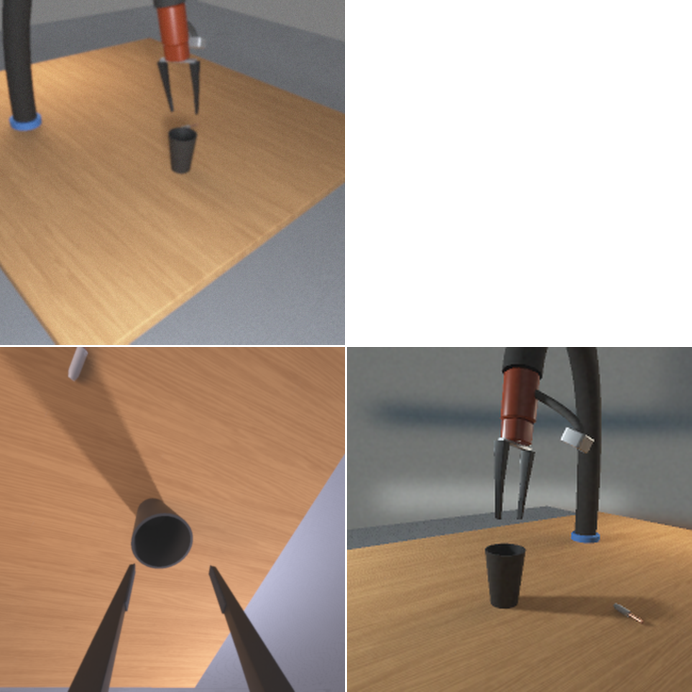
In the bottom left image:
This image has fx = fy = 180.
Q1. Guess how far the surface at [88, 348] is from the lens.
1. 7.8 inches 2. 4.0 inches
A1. 1. 7.8 inches

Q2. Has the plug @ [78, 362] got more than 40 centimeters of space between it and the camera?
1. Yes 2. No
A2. 2. No

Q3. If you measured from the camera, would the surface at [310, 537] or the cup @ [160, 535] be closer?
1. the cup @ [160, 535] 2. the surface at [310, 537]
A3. 1. the cup @ [160, 535]

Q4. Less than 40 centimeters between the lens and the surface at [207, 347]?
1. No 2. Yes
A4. 2. Yes

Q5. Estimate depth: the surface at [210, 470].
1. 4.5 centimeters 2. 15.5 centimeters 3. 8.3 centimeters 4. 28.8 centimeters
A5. 4. 28.8 centimeters

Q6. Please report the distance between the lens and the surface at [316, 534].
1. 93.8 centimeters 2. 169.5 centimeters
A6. 2. 169.5 centimeters

